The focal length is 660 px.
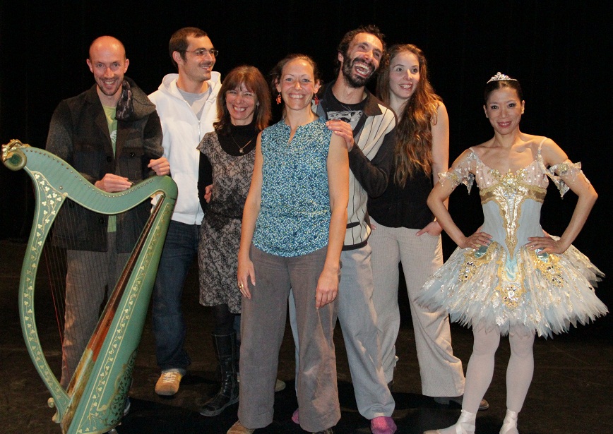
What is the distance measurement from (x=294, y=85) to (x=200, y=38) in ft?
3.02

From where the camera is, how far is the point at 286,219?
7.27 feet

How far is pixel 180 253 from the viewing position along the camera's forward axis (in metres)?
2.85

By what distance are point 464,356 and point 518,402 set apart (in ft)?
3.29

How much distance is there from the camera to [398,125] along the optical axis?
2.68 m

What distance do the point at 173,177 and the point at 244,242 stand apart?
2.35 feet

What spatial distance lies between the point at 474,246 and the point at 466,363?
109 cm

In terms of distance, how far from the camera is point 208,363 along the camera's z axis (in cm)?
323

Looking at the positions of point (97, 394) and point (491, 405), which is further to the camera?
point (491, 405)

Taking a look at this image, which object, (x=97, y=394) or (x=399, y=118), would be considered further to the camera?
(x=399, y=118)

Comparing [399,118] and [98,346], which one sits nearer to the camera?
[98,346]

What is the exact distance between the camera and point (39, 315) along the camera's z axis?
4.01 meters

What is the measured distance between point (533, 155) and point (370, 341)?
902 millimetres

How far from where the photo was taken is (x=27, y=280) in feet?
5.86

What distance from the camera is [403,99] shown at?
106 inches

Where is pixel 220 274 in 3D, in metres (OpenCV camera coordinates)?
(-0.34, 0.22, 2.59)

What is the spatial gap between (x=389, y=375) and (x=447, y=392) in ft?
0.80

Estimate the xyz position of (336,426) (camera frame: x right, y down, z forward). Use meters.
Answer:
(0.12, 0.81, 2.54)

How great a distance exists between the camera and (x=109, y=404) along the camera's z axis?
2104 millimetres

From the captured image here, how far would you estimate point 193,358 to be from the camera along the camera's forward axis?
10.8ft

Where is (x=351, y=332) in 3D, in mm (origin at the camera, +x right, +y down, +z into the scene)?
(163, 421, 2400)
